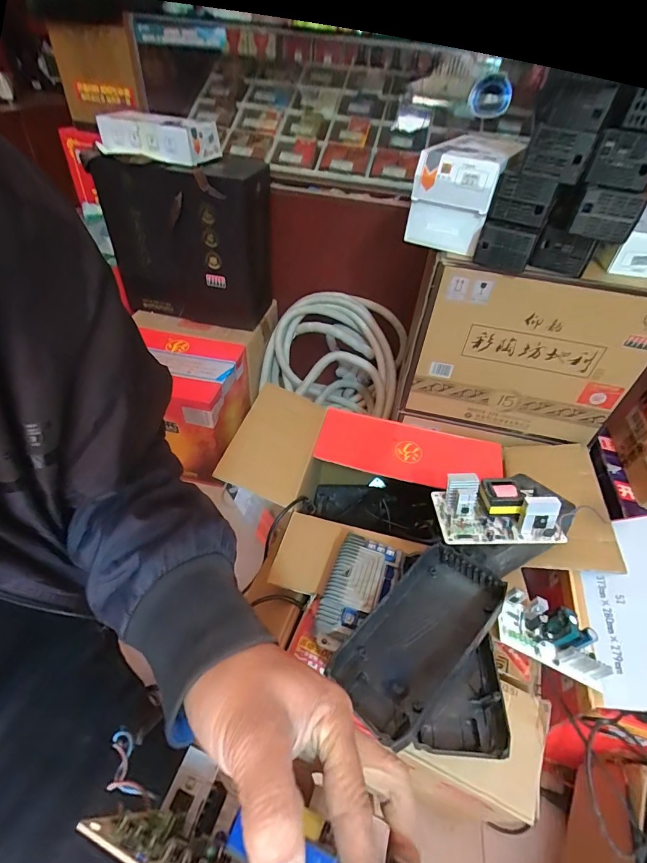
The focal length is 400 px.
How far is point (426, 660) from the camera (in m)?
0.446
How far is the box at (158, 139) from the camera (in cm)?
87.5
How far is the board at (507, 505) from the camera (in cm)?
57.8
